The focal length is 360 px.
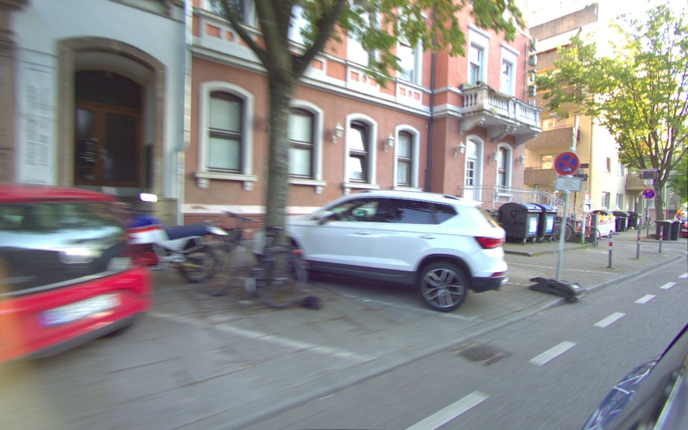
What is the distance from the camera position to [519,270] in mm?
7993

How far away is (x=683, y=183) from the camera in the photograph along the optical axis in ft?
114

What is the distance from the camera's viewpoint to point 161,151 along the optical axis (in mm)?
8182

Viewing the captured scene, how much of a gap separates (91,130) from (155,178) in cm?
222

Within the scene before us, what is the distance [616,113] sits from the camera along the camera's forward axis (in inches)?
875

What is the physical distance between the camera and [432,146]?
1406 centimetres

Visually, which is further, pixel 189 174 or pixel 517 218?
pixel 517 218

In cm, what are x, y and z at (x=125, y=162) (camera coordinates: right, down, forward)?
(-547, -119, 908)

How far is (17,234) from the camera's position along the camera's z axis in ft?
8.27

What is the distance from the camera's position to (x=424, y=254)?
16.7 ft

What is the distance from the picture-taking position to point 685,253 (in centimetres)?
1244

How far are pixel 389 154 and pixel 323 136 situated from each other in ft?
9.70

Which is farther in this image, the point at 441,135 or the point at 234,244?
the point at 441,135

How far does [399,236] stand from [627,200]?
3421cm

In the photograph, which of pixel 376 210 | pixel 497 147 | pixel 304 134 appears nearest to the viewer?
pixel 376 210

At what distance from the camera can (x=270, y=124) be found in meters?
4.71

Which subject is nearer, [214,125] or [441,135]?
[214,125]

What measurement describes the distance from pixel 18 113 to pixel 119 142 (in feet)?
7.87

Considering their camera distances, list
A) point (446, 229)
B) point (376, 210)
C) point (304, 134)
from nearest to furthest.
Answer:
point (446, 229) < point (376, 210) < point (304, 134)

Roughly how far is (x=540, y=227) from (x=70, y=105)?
14.3 meters

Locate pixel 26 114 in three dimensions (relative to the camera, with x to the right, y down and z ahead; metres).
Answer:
(-5.93, -1.75, 6.73)

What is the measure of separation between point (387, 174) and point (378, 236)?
7604 mm

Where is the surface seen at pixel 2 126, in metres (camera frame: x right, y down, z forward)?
(-6.12, -1.47, 6.46)
